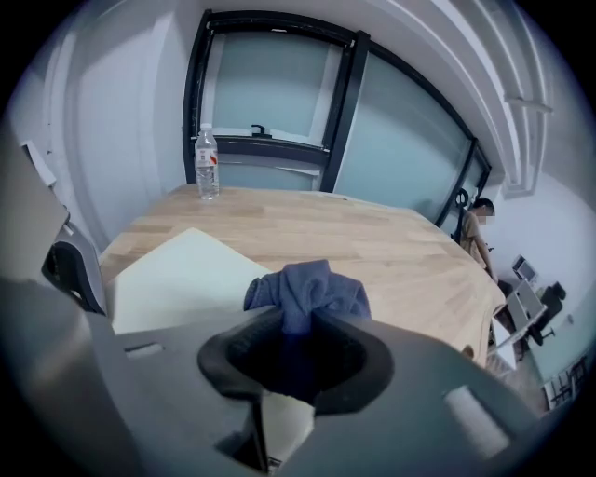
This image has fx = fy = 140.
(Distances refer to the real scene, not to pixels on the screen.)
| spatial distance the point at (331, 130) to the point at (341, 224) | 697 mm |
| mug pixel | not found |
